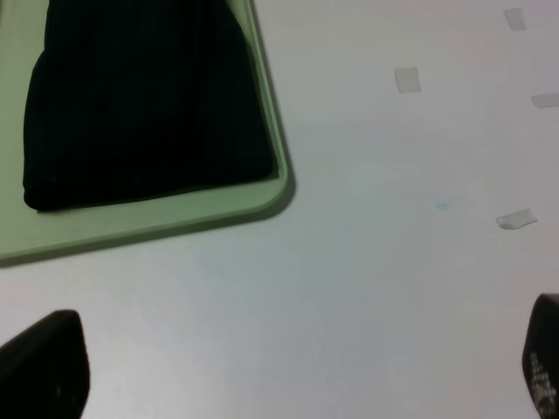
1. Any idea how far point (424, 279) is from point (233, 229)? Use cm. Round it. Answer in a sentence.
Between point (424, 279) and point (233, 229), the distance is 14 cm.
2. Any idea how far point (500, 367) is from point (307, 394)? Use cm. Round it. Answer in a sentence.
Between point (500, 367) and point (307, 394), the distance is 12 cm.
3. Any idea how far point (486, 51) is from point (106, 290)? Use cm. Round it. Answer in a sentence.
Between point (486, 51) and point (106, 290), the distance is 37 cm.
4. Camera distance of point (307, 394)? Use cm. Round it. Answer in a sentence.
Relative to the camera, point (307, 394) sits at a depth of 32 cm.
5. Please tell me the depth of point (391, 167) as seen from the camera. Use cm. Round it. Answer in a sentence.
Point (391, 167) has a depth from the camera of 41 cm.
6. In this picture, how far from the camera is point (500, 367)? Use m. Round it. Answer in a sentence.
From the lens, point (500, 367) is about 0.33 m away.
